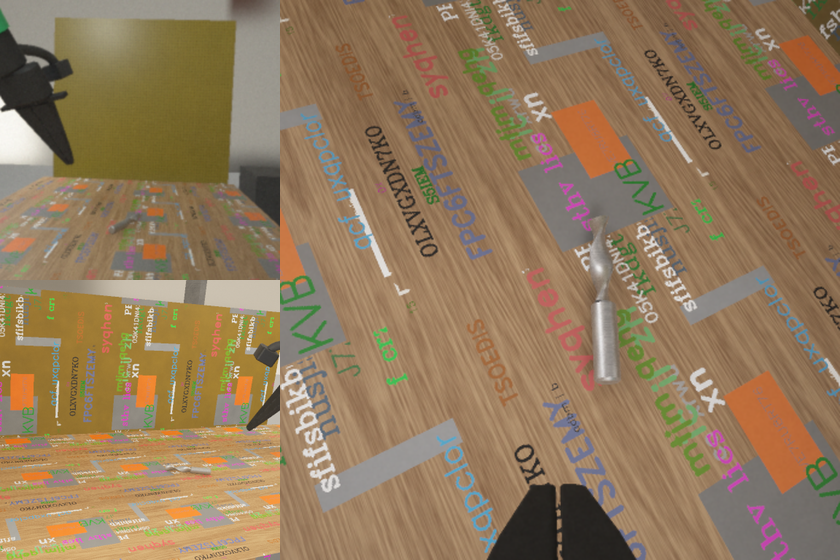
estimated 3D distance, pixel <594, 464> to pixel <521, 182>: 14.9 cm
estimated 3D distance, pixel <311, 177> to pixel <442, 309>: 9.7 cm
estimated 3D distance, pixel <328, 31> to pixel <514, 457>: 26.1 cm
distance camera to pixel <311, 177>: 25.0 cm
lens-to-pixel <442, 309> distance: 23.5 cm
